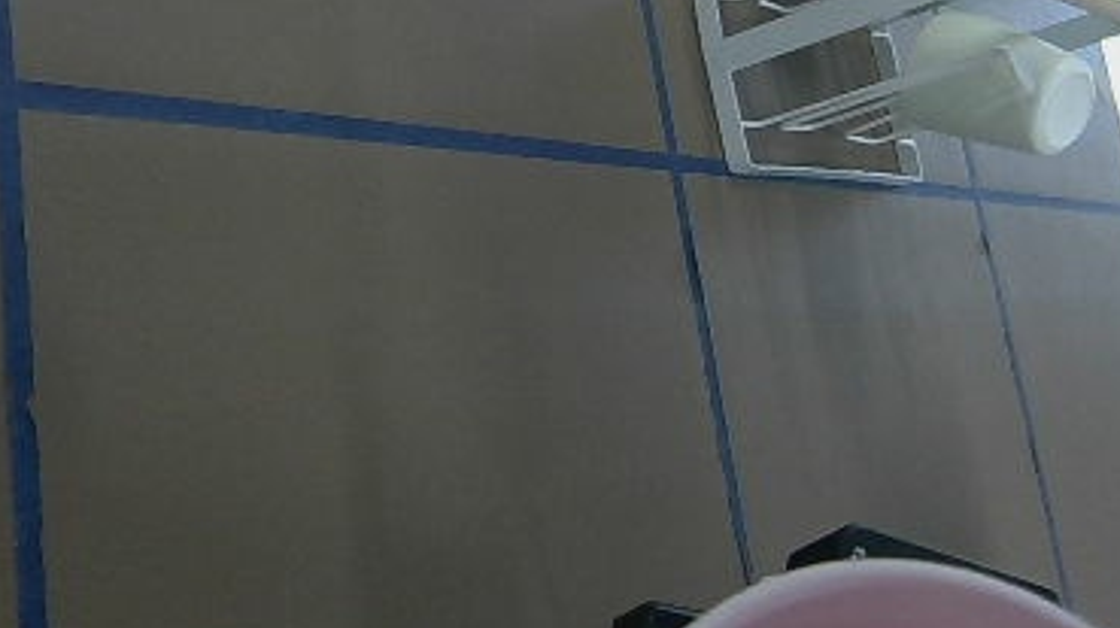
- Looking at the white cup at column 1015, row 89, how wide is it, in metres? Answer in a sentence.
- The white cup at column 1015, row 89 measures 0.063 m across.
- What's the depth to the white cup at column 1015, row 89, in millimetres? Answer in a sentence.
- The camera is separated from the white cup at column 1015, row 89 by 756 mm.
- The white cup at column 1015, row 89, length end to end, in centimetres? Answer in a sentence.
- The maximum extent of the white cup at column 1015, row 89 is roughly 10.0 cm.
